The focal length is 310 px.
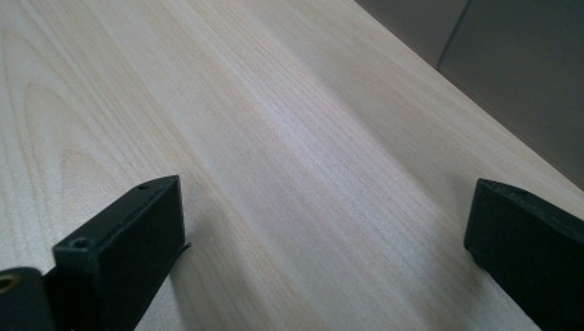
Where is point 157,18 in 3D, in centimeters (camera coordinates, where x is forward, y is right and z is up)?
(14.8, -6.5, 7.1)

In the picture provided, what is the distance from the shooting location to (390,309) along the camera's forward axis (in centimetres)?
8.8

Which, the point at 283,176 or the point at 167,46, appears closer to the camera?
the point at 283,176

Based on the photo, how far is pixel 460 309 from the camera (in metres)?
0.09

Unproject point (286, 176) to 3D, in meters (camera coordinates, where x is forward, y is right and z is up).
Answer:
(0.108, -0.002, -0.004)

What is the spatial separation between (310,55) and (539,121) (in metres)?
0.09

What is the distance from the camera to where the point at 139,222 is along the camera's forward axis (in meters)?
0.06

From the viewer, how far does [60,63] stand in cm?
13.4

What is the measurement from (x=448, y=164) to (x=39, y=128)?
15.6 centimetres

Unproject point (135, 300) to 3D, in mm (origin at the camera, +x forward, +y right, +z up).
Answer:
(62, -32, -28)

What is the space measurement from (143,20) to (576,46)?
168mm

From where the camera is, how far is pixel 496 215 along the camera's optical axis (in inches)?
2.80

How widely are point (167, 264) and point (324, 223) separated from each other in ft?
0.16

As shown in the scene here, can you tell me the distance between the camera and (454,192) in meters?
0.10

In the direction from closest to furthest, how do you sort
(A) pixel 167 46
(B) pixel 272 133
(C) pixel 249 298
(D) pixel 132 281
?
(D) pixel 132 281, (C) pixel 249 298, (B) pixel 272 133, (A) pixel 167 46

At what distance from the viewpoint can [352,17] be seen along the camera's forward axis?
0.481ft

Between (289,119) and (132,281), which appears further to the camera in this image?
(289,119)

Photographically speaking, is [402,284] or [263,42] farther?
[263,42]

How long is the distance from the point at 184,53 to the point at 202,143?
49 millimetres

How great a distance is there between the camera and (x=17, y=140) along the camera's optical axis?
116 millimetres

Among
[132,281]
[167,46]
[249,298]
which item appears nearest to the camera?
[132,281]

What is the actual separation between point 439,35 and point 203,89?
0.10 metres

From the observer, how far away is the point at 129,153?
4.44 inches
